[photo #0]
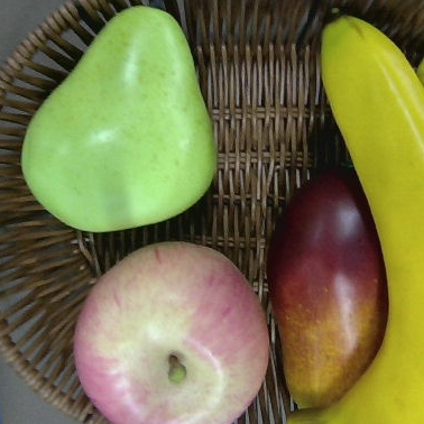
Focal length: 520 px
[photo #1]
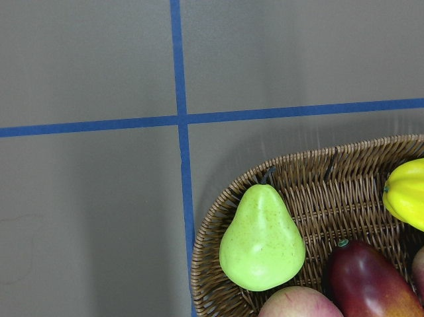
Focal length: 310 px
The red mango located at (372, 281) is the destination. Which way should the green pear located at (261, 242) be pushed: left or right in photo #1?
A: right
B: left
A
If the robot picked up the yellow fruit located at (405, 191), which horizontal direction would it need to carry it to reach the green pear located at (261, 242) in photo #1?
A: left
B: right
A
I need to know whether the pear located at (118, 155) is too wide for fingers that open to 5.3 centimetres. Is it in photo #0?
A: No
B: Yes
B
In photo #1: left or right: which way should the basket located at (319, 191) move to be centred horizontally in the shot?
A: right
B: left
B
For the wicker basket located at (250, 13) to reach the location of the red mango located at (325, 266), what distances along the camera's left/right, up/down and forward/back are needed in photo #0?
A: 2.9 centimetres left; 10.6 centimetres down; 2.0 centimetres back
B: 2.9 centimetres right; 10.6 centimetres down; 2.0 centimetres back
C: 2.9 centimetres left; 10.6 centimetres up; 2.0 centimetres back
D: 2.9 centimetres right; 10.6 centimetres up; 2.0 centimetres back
B
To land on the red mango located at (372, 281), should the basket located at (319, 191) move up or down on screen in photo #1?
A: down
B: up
A
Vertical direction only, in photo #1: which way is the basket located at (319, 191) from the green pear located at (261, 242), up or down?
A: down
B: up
B
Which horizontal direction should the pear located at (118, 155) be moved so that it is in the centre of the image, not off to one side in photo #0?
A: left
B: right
B
